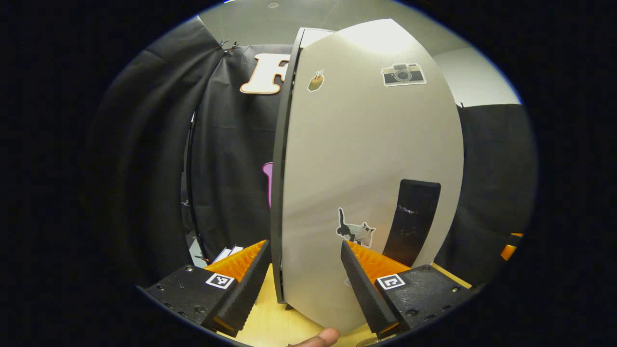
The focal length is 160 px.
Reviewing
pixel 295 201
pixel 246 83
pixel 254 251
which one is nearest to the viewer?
pixel 254 251

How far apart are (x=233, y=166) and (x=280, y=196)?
1.389 ft

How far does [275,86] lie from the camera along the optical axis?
55.6 cm

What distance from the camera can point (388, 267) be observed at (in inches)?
3.31

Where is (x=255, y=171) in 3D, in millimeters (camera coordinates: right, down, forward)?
(-216, -20, 604)

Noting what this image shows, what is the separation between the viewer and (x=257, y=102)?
1.844 feet

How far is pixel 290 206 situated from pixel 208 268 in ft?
0.602

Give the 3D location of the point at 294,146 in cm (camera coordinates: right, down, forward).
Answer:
(-2.1, -5.5, 24.3)

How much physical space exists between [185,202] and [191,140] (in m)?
0.310

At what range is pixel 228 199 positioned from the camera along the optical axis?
593 mm

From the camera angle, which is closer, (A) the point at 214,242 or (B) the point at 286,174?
(B) the point at 286,174

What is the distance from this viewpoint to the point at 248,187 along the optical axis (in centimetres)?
60.7

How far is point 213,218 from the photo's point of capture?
568 millimetres

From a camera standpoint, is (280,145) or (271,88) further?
(271,88)

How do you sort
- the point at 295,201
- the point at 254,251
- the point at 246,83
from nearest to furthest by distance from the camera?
1. the point at 254,251
2. the point at 295,201
3. the point at 246,83

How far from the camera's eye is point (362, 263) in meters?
0.097

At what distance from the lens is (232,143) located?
0.572 m

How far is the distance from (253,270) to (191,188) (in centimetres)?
63.4

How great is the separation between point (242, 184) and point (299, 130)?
0.465 m

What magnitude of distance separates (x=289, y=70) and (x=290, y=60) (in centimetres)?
4.2

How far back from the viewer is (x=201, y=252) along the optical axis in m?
0.552

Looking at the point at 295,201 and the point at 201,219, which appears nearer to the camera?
the point at 295,201

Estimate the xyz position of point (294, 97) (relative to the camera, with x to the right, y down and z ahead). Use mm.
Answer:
(-24, -162, 246)
